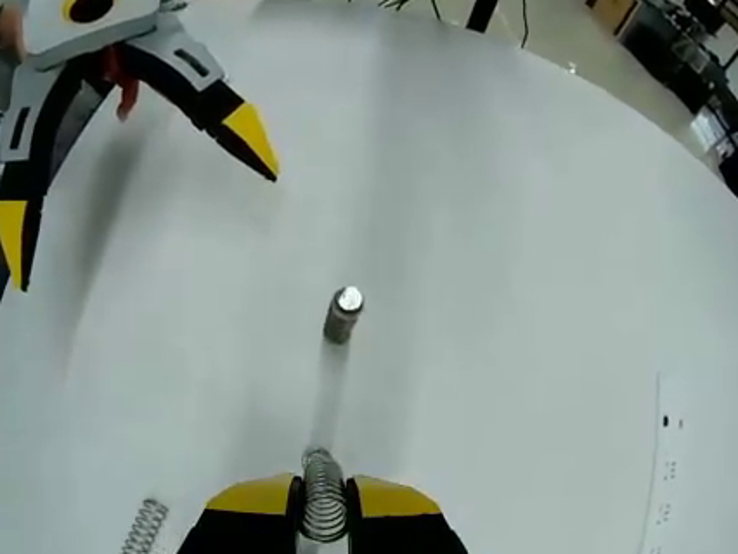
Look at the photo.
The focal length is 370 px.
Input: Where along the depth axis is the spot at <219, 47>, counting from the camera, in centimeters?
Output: ~31.8 centimeters
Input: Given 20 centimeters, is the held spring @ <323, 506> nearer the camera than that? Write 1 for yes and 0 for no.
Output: 1
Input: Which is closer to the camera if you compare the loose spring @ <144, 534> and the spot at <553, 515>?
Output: the loose spring @ <144, 534>
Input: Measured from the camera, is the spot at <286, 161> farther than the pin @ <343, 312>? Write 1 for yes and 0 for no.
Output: 1
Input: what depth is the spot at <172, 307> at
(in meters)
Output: ~0.203 meters
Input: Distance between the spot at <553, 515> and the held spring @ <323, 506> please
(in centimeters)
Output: ~19.9 centimeters
